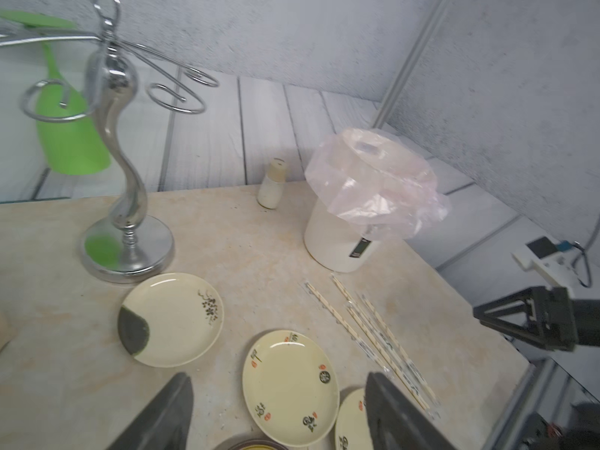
Q1. how much left or right till im lined up with the chrome hook stand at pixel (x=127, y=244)
A1. 25.2 cm left

Q2. Would the chrome hook stand remain out ahead of the end effector after it moves 60 cm forward? Yes or no?
A2. no

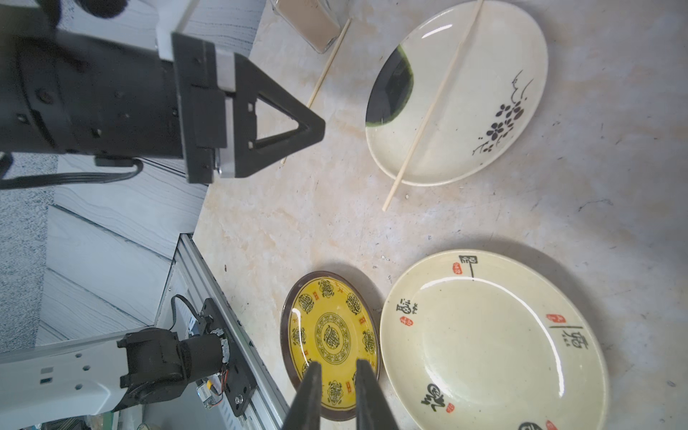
Q3. how much left or right till im lined up with the yellow plate at pixel (x=328, y=333)
A3. 1.6 cm left

Q4. Would the yellow plate at pixel (x=328, y=333) remain out ahead of the end effector after it moves 10 cm forward? Yes or no?
A4. yes

